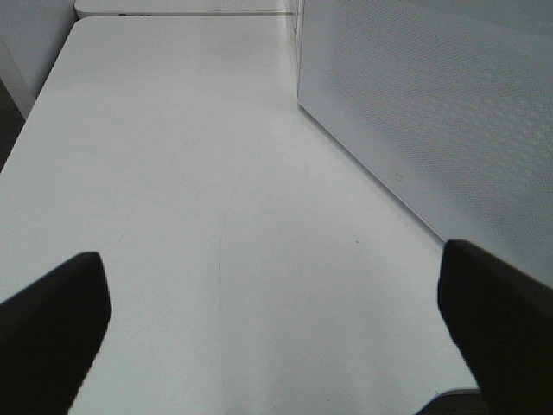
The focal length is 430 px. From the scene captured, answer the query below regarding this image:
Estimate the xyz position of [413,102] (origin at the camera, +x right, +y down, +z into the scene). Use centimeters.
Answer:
(11.7, -7.3, 36.1)

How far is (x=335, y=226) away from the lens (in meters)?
0.42

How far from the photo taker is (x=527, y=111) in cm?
27.7

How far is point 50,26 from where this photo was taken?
60.7 cm

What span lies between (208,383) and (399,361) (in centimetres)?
14.8

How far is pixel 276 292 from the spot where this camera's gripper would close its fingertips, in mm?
259

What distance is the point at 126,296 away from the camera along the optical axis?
1.209ft

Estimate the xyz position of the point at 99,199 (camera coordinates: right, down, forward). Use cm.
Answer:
(-17.9, 1.1, 44.0)

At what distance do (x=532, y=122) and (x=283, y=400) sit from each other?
25.7cm

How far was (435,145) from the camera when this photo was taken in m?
0.36

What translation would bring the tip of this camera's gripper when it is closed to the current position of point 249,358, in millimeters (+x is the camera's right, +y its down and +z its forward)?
(-20, 101, 215)

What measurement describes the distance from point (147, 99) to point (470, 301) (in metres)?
0.51

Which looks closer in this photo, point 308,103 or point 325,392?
point 325,392

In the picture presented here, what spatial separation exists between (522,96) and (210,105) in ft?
1.19

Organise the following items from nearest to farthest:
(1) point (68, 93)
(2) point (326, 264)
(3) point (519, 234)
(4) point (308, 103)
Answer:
(3) point (519, 234) → (2) point (326, 264) → (4) point (308, 103) → (1) point (68, 93)

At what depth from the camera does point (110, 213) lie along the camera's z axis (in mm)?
428

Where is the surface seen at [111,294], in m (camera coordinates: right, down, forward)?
(-0.141, 0.091, 0.370)

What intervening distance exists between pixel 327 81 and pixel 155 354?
31.2 centimetres

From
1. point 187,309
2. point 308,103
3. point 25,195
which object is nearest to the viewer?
point 187,309

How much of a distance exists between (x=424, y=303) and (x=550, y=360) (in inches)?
12.03

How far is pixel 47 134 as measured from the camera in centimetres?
50.3

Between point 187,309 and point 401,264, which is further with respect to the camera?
point 401,264

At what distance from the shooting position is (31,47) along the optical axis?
554 millimetres

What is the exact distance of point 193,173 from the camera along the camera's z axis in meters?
0.47

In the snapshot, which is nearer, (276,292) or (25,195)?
(276,292)

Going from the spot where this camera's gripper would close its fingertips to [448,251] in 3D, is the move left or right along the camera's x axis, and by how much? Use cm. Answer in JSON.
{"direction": "right", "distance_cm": 4.8}

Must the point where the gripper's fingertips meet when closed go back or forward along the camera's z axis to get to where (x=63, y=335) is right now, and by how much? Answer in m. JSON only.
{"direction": "back", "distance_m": 0.024}
